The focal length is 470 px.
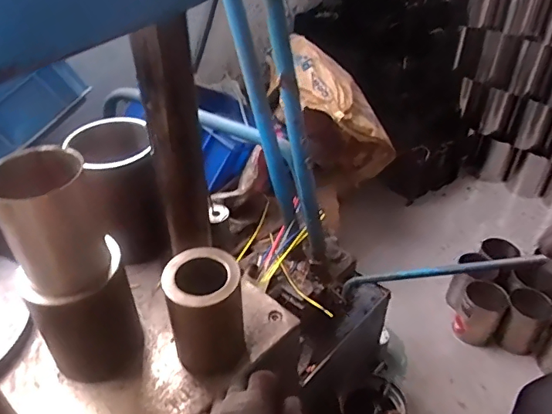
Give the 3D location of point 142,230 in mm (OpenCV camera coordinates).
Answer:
(-206, 36, 723)

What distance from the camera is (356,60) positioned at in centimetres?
166.8

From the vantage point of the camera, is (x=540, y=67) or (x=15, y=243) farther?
(x=540, y=67)

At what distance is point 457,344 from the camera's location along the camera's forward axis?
113.8 centimetres

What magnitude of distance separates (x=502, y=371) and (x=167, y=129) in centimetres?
94.6

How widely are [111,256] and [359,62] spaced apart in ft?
4.421

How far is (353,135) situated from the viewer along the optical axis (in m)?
1.161

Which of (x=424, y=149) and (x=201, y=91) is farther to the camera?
(x=424, y=149)

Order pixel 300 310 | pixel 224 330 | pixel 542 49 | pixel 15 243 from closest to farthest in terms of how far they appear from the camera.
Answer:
pixel 15 243, pixel 224 330, pixel 300 310, pixel 542 49

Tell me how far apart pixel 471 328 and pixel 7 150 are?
3.329 feet

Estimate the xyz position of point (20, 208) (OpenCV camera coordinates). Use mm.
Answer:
(-235, 1, 426)

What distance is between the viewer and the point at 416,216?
1.513 m

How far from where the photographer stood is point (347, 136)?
1.178m

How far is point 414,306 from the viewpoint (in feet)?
3.955

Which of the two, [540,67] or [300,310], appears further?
[540,67]

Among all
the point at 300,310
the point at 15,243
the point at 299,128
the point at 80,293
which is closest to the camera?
the point at 15,243

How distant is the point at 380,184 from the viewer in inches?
60.72

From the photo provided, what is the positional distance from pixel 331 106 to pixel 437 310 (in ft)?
1.875

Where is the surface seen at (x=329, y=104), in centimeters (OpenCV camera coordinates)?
(12.7, -24.6, 114.5)

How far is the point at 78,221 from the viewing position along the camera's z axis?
47.7cm

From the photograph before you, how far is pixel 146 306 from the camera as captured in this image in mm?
666

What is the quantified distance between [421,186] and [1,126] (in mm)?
1246

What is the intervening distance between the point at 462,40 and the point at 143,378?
1.381 meters
